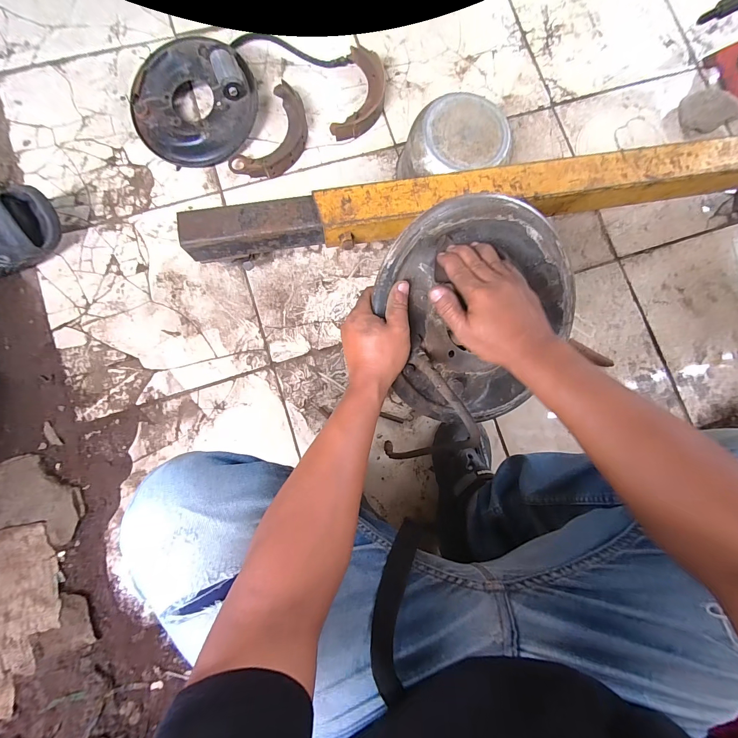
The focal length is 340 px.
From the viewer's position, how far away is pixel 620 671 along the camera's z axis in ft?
0.959

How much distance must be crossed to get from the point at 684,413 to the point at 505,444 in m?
0.403

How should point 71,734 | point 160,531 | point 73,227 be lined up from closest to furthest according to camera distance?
point 160,531, point 71,734, point 73,227

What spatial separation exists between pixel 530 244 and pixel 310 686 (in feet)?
1.567

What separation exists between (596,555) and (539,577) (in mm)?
58

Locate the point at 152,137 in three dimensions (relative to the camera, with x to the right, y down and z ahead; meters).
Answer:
(-0.455, -0.488, 0.706)

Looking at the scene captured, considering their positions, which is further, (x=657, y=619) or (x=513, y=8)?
(x=513, y=8)

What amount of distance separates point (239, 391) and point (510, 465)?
0.519 metres

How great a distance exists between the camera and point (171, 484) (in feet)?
0.928

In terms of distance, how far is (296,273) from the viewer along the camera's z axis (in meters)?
0.712

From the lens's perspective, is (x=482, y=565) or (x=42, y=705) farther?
(x=42, y=705)

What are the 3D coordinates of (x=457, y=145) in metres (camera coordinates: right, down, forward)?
(0.165, -0.419, 0.627)

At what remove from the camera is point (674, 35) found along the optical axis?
809 mm

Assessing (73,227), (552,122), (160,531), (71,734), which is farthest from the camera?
(552,122)

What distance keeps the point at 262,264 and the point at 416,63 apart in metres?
0.594

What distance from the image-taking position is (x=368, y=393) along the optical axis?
1.090 feet

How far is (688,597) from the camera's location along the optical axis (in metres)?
0.279

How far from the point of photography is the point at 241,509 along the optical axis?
0.296m

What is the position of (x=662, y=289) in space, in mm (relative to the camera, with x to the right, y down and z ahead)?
(661, -180, 754)

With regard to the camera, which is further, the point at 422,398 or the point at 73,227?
the point at 73,227

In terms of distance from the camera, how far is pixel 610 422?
272 millimetres

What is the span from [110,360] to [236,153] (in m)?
0.504

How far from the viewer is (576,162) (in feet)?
1.920
